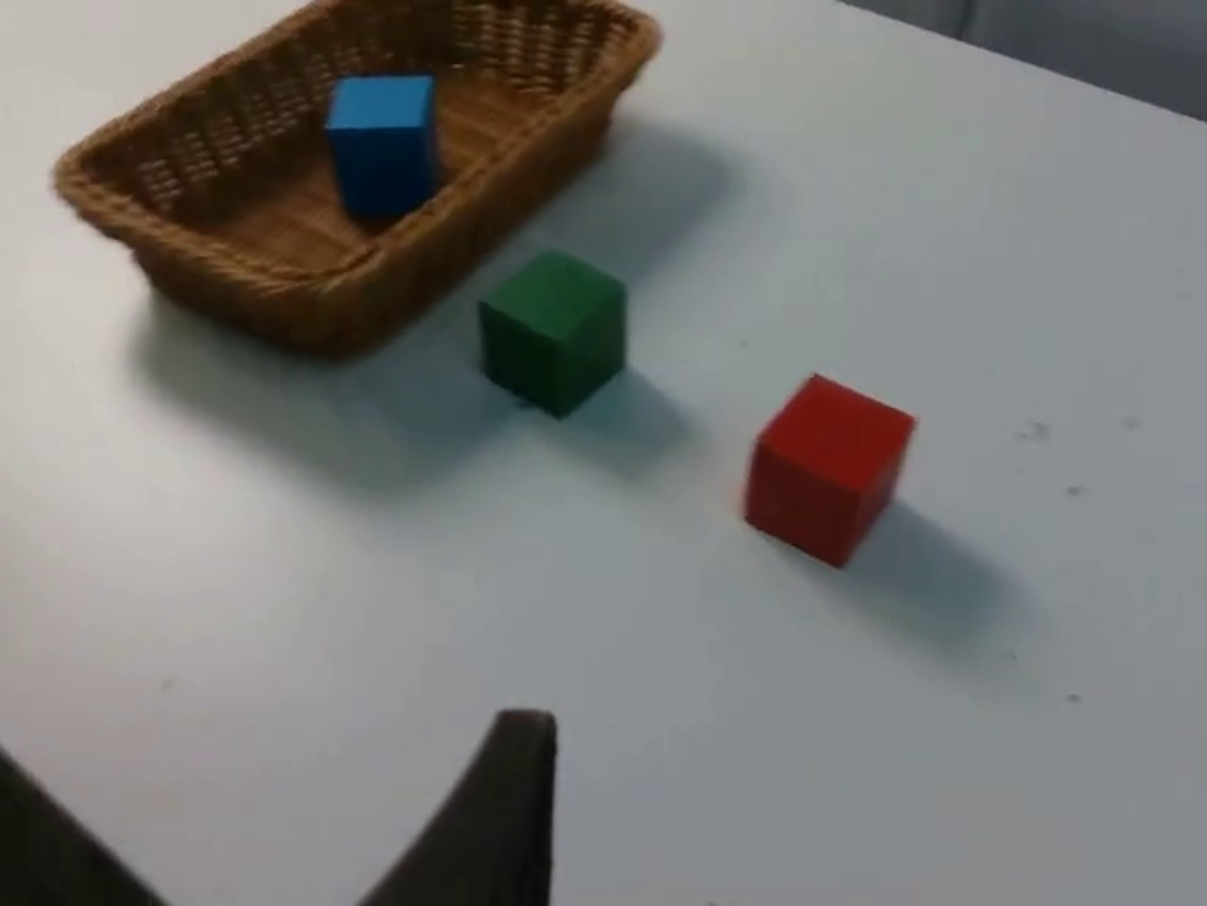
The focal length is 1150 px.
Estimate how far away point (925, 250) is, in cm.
62.4
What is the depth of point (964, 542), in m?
0.493
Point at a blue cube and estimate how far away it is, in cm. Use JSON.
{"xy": [383, 146], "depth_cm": 59.7}
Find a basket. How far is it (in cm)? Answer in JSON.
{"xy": [212, 180], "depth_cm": 64.0}
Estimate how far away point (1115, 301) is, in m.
0.593
